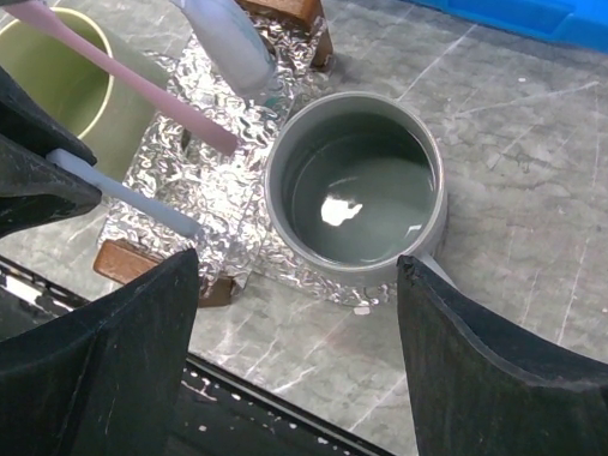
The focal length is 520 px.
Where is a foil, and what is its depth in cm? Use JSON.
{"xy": [208, 183], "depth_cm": 29.3}
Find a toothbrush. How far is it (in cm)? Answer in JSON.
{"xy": [204, 126], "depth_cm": 28.7}
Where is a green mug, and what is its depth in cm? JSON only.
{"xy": [37, 60], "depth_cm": 33.4}
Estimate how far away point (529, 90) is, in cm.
33.8
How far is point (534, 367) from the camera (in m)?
0.070
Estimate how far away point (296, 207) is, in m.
0.325
